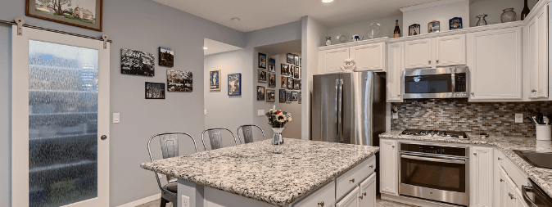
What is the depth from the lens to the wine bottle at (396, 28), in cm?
353.9
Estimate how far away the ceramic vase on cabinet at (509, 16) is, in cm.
291.0
